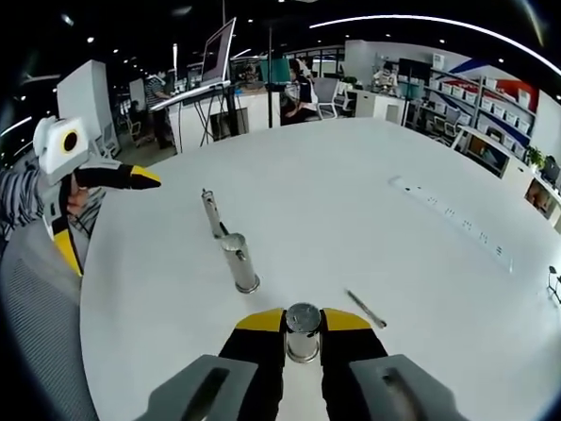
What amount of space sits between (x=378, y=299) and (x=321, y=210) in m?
0.149

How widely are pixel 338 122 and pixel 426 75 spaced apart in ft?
10.858

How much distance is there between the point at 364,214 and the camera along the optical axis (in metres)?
0.271

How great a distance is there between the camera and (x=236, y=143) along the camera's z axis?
53.7cm

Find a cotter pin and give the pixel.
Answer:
(365, 309)

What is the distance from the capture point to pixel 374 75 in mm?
3399

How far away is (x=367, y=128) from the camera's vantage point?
665 mm

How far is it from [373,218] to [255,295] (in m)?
0.192

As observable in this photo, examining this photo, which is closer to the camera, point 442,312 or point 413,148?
point 442,312

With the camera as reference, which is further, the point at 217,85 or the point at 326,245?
the point at 217,85

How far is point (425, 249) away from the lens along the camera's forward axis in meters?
0.210

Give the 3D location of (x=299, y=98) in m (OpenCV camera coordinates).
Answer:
(0.213, -1.382, 2.186)

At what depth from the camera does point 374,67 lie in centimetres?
377.4

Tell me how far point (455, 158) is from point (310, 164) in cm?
60.3

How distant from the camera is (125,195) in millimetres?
360

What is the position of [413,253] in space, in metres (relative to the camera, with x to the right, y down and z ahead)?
(0.167, 0.052, 0.208)

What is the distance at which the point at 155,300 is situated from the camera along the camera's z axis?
173 millimetres

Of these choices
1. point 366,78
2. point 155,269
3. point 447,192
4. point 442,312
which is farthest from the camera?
point 366,78
